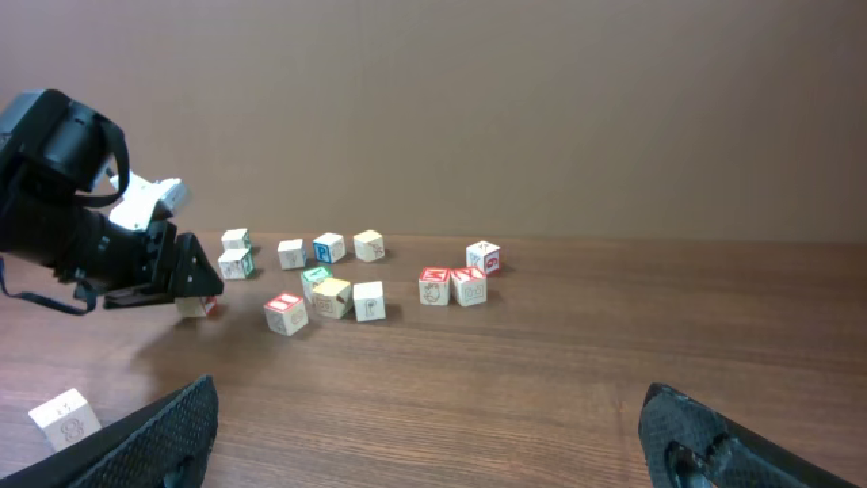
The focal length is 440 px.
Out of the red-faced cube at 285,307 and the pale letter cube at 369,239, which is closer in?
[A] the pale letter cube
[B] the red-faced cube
B
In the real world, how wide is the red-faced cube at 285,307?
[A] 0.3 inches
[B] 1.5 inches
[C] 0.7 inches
B
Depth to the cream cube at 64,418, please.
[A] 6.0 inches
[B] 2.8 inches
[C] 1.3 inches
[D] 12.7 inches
D
